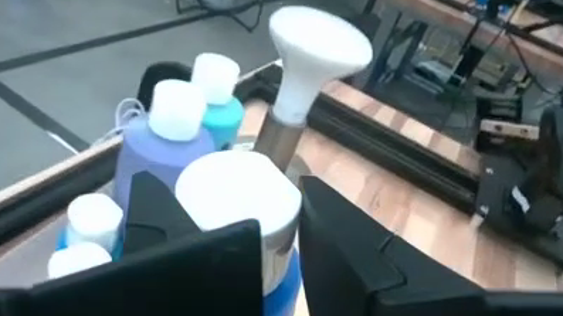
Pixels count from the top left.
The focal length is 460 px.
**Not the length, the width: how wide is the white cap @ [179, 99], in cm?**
2.6 cm

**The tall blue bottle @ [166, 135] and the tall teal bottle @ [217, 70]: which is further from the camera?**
the tall teal bottle

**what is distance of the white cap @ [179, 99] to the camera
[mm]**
230 mm

